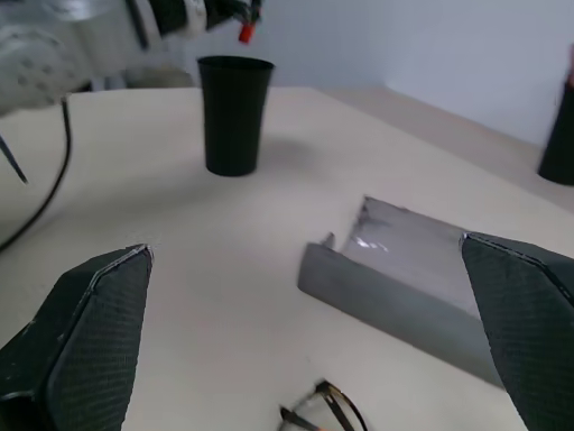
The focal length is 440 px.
Operator: How far away from the viewer does the surface at (479, 269) sit? A rough figure will do.
Robot: 94 mm.
Operator: How far away from the viewer does the surface at (250, 21) sit? A rough figure will do.
Robot: 351 mm.
Operator: How far away from the viewer does the surface at (338, 99) sit? A rough figure will do.
Robot: 854 mm.
Operator: How far away from the viewer does the surface at (409, 214) sit? A rough figure will do.
Robot: 371 mm.
Operator: How far away from the viewer does the surface at (274, 421) sit? A rough figure will do.
Robot: 229 mm.
Operator: How far away from the viewer does the surface at (363, 274) sit? A rough figure will do.
Robot: 296 mm.
Operator: Guess how far the surface at (505, 335) is from the lens. A rough figure will do.
Robot: I'd say 85 mm.
Operator: Distance, the surface at (363, 274) to the surface at (274, 421)? A rough figure will do.
Robot: Just about 112 mm.
